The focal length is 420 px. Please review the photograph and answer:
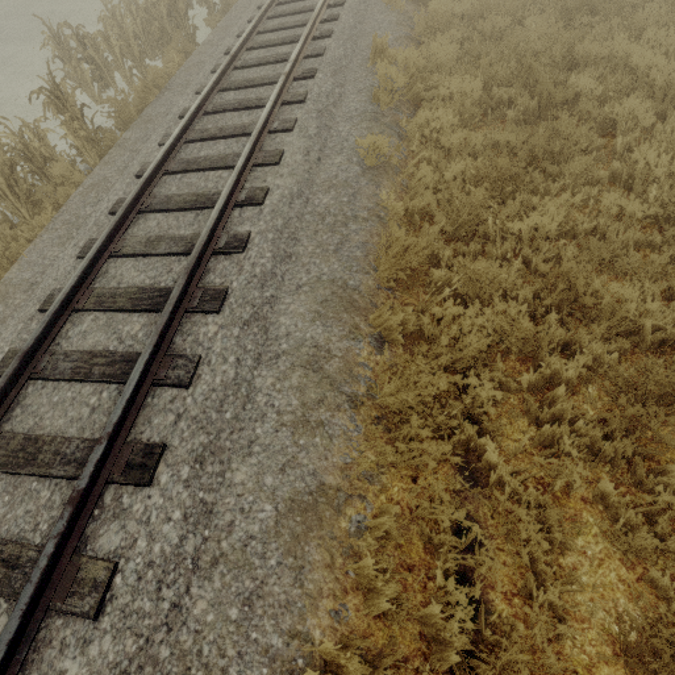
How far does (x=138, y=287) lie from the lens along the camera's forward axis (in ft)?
16.6

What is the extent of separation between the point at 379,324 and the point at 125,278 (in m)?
3.31

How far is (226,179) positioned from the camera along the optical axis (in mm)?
6463

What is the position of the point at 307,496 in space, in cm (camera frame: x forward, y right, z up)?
(336, -25, -131)

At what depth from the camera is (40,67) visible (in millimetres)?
15504

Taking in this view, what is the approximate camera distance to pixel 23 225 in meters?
7.35

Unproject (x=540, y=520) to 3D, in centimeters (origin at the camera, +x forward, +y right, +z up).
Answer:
(338, 161, -147)

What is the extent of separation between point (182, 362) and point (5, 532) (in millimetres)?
2076

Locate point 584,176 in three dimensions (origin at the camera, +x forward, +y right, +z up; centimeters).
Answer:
(578, 314, 202)

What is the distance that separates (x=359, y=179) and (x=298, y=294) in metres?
2.32

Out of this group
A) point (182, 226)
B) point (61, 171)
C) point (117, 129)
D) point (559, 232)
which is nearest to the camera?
point (559, 232)

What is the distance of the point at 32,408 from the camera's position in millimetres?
4144

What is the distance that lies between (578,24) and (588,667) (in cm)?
1055

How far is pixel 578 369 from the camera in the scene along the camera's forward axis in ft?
13.3

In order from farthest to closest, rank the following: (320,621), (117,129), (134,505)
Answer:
(117,129) → (134,505) → (320,621)

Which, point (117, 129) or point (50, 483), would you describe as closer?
point (50, 483)

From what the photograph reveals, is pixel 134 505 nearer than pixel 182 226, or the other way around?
pixel 134 505

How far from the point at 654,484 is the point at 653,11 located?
28.9 ft

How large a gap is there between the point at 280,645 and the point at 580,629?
85.4 inches

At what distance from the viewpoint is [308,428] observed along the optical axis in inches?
148

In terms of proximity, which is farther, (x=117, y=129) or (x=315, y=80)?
(x=117, y=129)

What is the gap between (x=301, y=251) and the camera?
17.6 ft

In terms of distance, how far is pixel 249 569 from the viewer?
9.97ft
